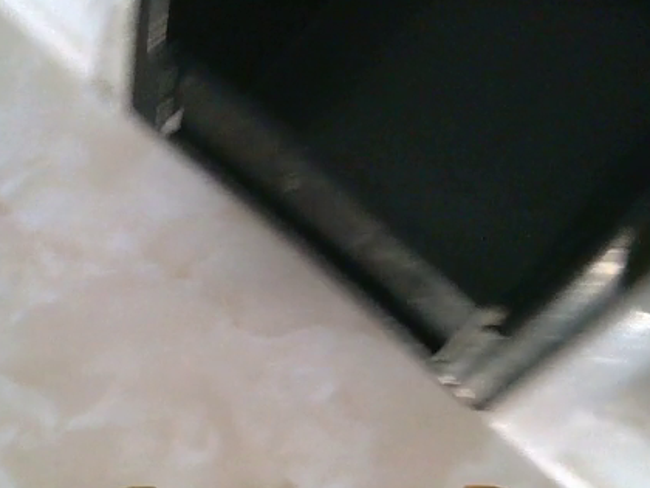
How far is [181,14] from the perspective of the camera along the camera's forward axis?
0.147 meters

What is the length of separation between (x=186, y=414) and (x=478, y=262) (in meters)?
0.097

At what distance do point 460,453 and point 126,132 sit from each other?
5.60 inches

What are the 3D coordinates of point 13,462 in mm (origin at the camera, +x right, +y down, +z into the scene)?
(-98, 68, 182)

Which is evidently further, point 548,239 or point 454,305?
point 548,239

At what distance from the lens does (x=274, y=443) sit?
0.173m

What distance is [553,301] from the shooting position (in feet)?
0.400

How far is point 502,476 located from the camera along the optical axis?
0.163 metres

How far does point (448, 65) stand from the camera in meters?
0.186

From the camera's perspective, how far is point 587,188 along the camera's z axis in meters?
0.175

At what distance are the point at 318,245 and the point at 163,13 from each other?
65mm

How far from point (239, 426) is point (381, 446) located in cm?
4.2

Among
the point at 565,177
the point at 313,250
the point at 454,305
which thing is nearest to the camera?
the point at 454,305

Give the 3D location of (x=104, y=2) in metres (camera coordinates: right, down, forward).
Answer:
(-0.054, -0.059, 0.152)

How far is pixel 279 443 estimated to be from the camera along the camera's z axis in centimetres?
17.3

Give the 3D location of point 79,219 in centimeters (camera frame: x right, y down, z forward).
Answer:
(-7.9, -0.8, 19.5)

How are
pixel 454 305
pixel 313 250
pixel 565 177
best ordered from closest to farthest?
1. pixel 454 305
2. pixel 313 250
3. pixel 565 177

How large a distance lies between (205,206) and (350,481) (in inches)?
3.64

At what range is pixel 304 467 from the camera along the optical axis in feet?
0.560

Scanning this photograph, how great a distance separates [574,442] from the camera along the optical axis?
0.533 ft

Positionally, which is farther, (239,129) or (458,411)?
(458,411)

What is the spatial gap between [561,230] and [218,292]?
0.101 metres
